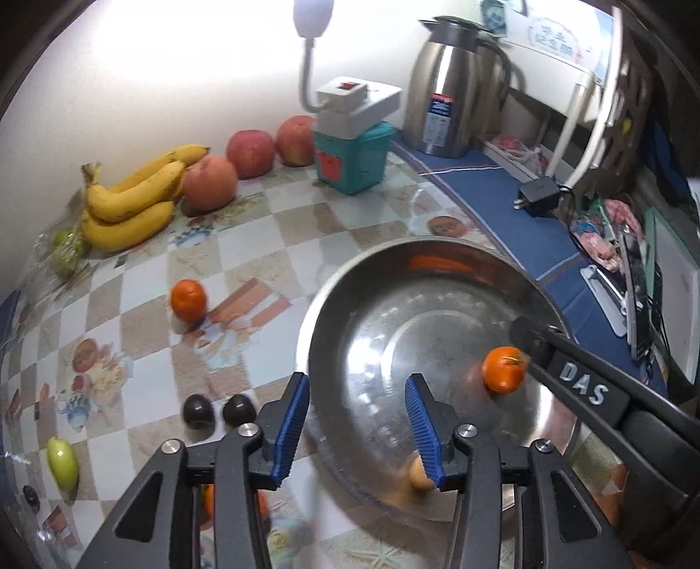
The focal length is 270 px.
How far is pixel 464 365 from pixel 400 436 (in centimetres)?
7.9

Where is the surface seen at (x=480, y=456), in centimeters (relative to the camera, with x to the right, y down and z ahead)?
(3.6, 4.2, 6.2)

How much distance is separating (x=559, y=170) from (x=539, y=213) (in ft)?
0.920

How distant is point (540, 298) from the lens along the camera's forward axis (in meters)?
0.209

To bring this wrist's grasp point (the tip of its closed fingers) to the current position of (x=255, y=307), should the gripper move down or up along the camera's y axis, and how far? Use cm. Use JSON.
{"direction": "up", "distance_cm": 3.5}

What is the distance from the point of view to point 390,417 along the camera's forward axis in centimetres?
18.2

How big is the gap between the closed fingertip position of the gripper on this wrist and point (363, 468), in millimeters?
68

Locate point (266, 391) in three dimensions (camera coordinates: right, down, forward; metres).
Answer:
(-0.066, 0.062, 0.187)

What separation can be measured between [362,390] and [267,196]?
0.262 m

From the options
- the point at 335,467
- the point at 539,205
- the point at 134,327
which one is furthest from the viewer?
the point at 539,205

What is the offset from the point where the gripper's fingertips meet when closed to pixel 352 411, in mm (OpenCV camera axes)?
(-1, 39, 51)

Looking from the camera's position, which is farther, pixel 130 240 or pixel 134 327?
pixel 130 240

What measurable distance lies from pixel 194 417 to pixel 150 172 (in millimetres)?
324

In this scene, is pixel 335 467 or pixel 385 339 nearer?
pixel 335 467

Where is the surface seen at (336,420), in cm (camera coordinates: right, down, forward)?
(-1.2, 7.4, 16.5)

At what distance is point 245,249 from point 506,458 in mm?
273

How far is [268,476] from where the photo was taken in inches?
2.41

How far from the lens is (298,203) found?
0.986ft

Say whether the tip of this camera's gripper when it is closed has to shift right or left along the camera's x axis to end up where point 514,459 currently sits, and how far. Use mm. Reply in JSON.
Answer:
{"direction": "right", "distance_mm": 51}

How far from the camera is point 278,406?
0.295ft

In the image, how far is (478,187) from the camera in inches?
13.98

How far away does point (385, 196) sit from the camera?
31.9 centimetres

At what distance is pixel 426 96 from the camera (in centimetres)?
32.5

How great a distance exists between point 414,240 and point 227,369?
0.634 ft

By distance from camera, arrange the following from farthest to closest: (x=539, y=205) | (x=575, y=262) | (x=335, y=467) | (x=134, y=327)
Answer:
1. (x=539, y=205)
2. (x=575, y=262)
3. (x=134, y=327)
4. (x=335, y=467)

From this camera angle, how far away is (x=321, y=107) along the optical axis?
196 millimetres

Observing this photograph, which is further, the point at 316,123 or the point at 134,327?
the point at 316,123
